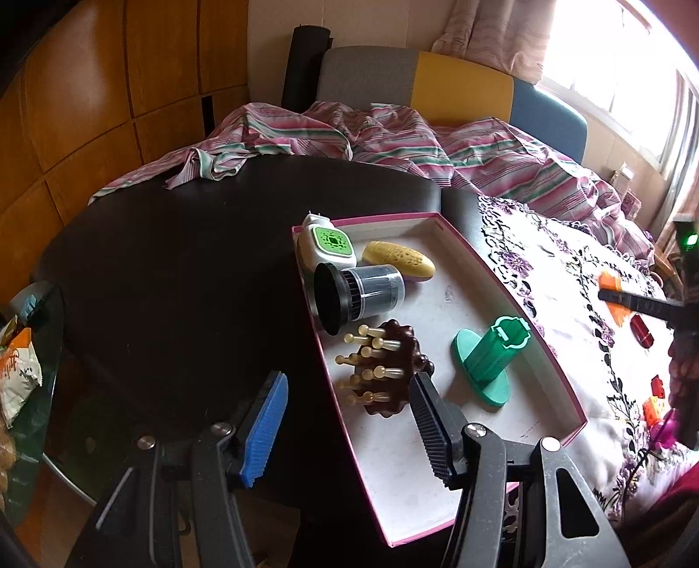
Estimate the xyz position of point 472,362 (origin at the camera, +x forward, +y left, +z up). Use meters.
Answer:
(0.195, -0.101, -0.046)

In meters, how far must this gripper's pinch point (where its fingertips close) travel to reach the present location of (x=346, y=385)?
0.07

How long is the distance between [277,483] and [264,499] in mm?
16

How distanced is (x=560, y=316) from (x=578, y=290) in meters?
0.11

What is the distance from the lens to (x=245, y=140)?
53.4cm

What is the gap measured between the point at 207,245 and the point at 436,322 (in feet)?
0.95

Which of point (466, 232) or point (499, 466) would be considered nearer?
point (499, 466)

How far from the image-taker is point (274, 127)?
0.58 m

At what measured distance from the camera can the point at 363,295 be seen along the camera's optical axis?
0.20m

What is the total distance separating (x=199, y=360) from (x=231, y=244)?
16.3 centimetres

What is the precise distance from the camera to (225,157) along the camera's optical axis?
46.2 cm

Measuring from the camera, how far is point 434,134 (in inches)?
26.86

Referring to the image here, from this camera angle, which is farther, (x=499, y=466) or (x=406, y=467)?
(x=406, y=467)

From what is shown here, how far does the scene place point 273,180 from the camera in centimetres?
43.6

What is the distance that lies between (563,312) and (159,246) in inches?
22.21

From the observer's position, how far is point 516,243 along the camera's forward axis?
1.169 feet

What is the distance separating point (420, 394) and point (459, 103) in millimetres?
1044

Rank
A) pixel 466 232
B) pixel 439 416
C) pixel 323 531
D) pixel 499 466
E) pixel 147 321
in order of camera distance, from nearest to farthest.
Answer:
pixel 499 466
pixel 439 416
pixel 323 531
pixel 147 321
pixel 466 232

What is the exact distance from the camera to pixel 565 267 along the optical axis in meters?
0.34

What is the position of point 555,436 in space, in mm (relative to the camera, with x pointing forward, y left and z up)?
(160, -181, -114)

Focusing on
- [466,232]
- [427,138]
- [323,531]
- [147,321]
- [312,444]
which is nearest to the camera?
[323,531]

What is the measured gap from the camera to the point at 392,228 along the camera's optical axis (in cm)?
31.6

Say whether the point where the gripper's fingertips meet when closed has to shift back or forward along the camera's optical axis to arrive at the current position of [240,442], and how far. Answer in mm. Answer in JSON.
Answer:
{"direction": "back", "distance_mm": 63}

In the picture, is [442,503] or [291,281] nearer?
[442,503]

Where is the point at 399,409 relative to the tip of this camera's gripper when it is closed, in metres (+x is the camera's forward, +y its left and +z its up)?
(0.025, -0.033, -0.029)

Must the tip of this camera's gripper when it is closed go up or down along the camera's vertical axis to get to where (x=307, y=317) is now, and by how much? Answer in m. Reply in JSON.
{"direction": "up", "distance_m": 0.024}

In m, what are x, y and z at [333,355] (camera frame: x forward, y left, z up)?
(0.214, 0.011, -0.040)
